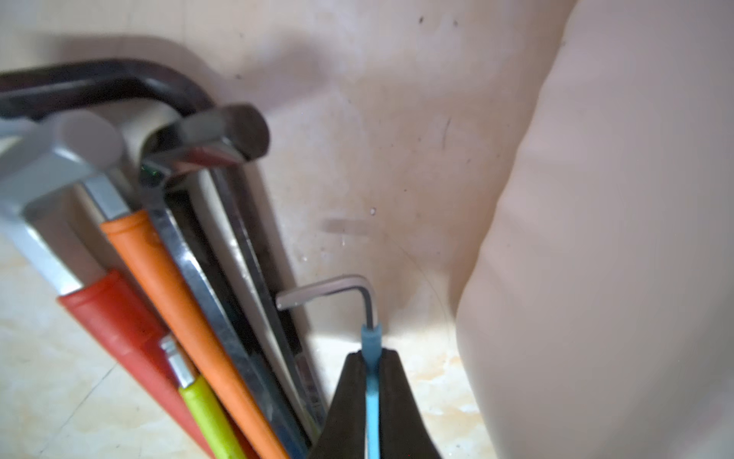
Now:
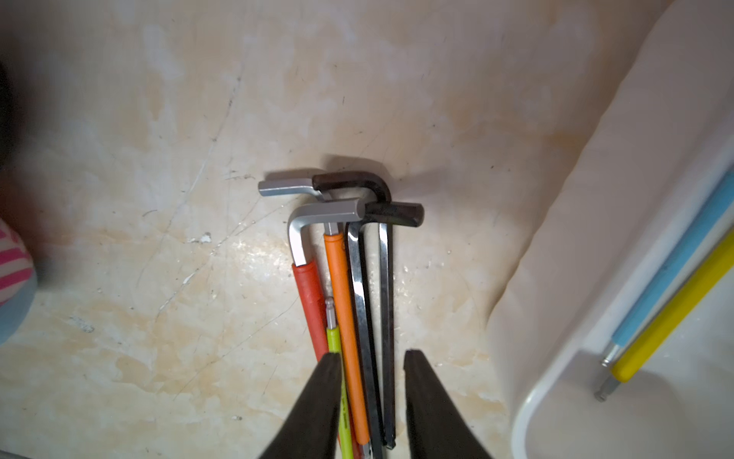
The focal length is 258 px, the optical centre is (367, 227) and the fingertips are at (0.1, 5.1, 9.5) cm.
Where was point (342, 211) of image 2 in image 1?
[38, 155]
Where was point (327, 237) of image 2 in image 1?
[106, 226]
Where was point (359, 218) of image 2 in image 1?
[97, 166]
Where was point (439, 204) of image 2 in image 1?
[334, 120]
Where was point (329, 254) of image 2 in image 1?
[125, 256]
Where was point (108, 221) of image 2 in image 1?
out of view
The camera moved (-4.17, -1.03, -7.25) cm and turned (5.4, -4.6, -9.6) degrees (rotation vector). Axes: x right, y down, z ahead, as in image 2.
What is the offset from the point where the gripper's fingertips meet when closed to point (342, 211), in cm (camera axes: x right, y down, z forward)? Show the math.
Same point in image 1: (38, 155)
Lens distortion: small
Without the rotation = (38, 155) rotated by (-5.4, 4.6, 9.6) degrees = (108, 140)
Shift in x = 108 − 342 = -234 px
Pixels from centre = 108 − 367 = -259 px
Depth = (focal length × move right − pixels from centre × move ahead) ÷ shift = (258 × (-4.17) − (-259) × (-7.25)) ÷ (-234) = (-1075.86 − 1877.75) ÷ (-234) = -2953.61 ÷ (-234) = 12.6 cm
Right of the camera = (x − centre x) × depth ÷ focal length = (342 − 367) × 12.6 ÷ 258 = -1.2 cm
Down from the camera = (y − centre y) × depth ÷ focal length = (211 − 227) × 12.6 ÷ 258 = -0.8 cm
Offset = (right, down, depth) − fingertips = (-1.2, -0.8, 12.6) − (0.1, 5.1, 9.5) = (-1.3, -5.9, 3.1) cm
Between the fingers? no
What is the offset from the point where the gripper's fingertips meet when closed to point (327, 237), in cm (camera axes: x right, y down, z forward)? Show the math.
Same point in image 1: (106, 226)
Lens distortion: small
Without the rotation = (106, 226) rotated by (-5.4, 4.6, 9.6) degrees = (147, 211)
Shift in x = 147 − 327 = -180 px
Pixels from centre = 147 − 367 = -220 px
Depth = (focal length × move right − pixels from centre × move ahead) ÷ shift = (258 × (-4.17) − (-220) × (-7.25)) ÷ (-180) = (-1075.86 − 1595) ÷ (-180) = -2670.86 ÷ (-180) = 14.8 cm
Right of the camera = (x − centre x) × depth ÷ focal length = (327 − 367) × 14.8 ÷ 258 = -2.3 cm
Down from the camera = (y − centre y) × depth ÷ focal length = (237 − 227) × 14.8 ÷ 258 = 0.6 cm
Offset = (right, down, depth) − fingertips = (-2.3, 0.6, 14.8) − (0.1, 5.1, 9.5) = (-2.4, -4.5, 5.3) cm
Between the fingers? no
